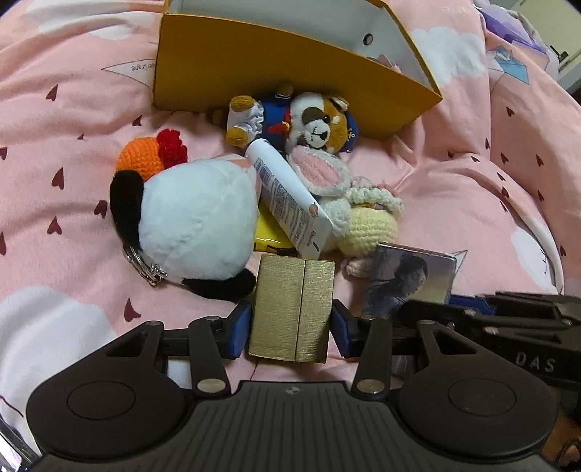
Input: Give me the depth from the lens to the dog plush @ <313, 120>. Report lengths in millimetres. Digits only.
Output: 222
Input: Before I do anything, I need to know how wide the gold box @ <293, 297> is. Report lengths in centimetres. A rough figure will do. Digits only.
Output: 4
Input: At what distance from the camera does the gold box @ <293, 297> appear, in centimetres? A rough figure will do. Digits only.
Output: 14
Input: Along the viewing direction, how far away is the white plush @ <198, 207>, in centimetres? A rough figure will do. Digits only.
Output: 14
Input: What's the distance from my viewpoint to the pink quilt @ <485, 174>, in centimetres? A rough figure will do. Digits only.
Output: 23
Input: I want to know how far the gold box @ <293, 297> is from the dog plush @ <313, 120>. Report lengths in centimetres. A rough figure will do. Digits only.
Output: 16
